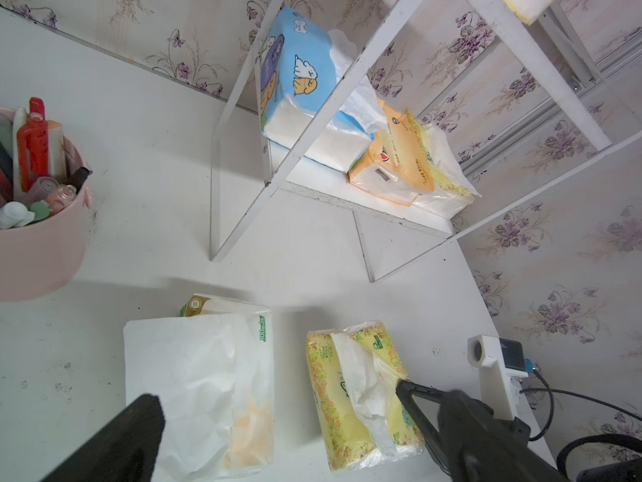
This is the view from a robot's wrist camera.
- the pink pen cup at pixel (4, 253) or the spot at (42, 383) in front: the pink pen cup at pixel (4, 253)
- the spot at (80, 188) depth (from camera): 194 mm
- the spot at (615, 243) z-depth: 654 mm
